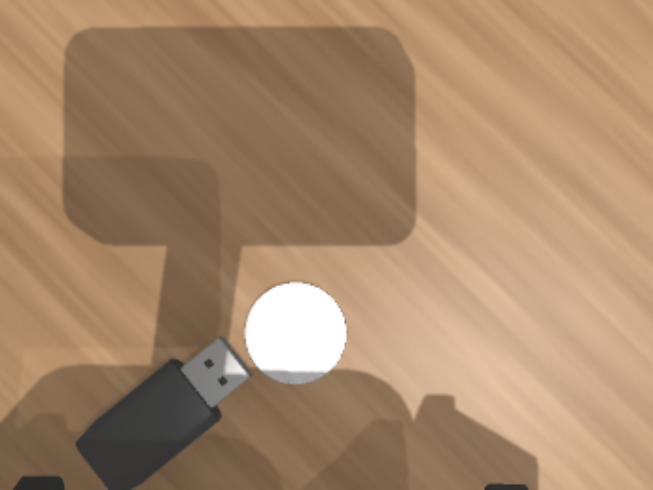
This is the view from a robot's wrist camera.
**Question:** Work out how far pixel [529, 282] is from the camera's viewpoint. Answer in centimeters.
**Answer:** 16.0

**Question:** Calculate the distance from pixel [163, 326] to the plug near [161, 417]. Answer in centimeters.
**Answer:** 2.2

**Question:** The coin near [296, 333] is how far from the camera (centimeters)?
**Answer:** 16.1

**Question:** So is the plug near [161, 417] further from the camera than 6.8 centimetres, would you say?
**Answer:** yes

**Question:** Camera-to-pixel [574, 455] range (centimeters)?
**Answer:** 15.7

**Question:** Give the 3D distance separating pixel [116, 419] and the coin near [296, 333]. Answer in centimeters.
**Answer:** 4.6

